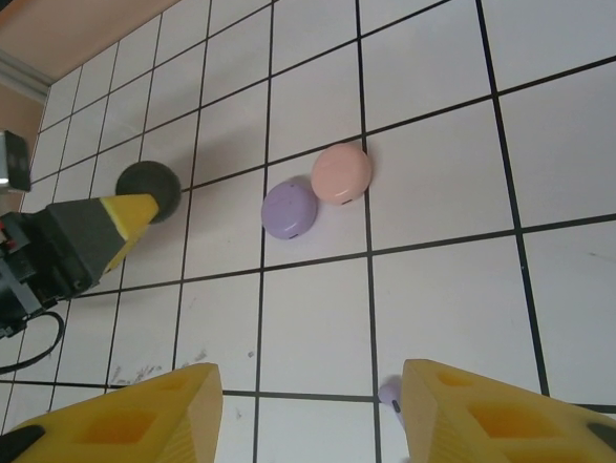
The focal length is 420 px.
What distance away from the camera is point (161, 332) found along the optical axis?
402 millimetres

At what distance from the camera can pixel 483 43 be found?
0.30 metres

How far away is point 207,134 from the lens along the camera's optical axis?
45.0 centimetres

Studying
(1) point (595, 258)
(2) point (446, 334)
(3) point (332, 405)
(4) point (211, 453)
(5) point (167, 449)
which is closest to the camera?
(5) point (167, 449)

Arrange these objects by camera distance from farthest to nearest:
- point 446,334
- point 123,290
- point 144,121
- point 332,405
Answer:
point 144,121 > point 123,290 > point 332,405 > point 446,334

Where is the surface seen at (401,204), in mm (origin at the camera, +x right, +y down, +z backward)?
(68, -20, -304)

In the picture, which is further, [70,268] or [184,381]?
[70,268]

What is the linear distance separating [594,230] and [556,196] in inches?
1.11

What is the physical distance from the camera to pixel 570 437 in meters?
0.06

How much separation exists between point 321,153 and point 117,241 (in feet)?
0.55

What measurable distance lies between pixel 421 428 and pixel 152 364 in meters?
0.37

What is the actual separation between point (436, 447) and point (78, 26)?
795 millimetres

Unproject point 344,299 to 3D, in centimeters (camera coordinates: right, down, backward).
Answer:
(2.7, 5.0, -30.6)

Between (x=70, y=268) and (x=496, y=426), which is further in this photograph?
(x=70, y=268)

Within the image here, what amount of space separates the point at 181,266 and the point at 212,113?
17.1cm

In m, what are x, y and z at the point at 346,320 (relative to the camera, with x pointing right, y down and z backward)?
(0.028, 0.064, -0.301)

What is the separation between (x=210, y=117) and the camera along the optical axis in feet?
1.49

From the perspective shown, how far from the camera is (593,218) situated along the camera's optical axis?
23.7cm

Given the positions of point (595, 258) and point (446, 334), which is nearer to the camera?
point (595, 258)

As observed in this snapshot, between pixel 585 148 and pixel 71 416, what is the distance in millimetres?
286

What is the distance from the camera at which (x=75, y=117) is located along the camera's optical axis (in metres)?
0.64

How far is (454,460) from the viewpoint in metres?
0.06

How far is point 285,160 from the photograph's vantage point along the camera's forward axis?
1.237 ft
